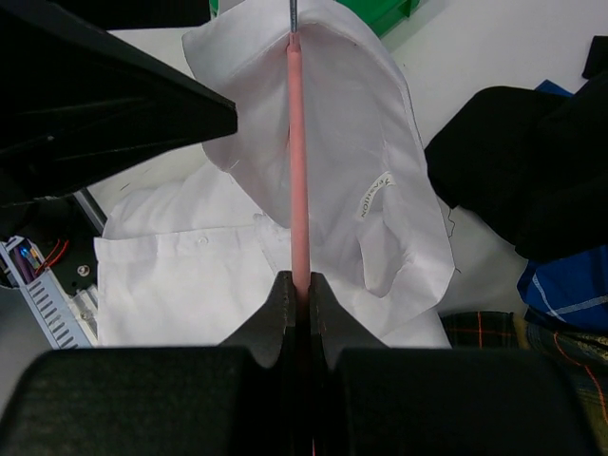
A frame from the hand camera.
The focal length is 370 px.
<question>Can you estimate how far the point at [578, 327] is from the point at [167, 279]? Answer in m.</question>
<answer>They're about 0.398 m apart.</answer>
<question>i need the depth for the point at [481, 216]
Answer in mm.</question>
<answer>Somewhere near 414 mm.</answer>
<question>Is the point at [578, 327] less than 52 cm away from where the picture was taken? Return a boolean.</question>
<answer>true</answer>
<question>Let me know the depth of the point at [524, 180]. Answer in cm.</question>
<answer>The point at [524, 180] sits about 38.5 cm away.</answer>
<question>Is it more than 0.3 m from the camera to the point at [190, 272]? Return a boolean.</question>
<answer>true</answer>
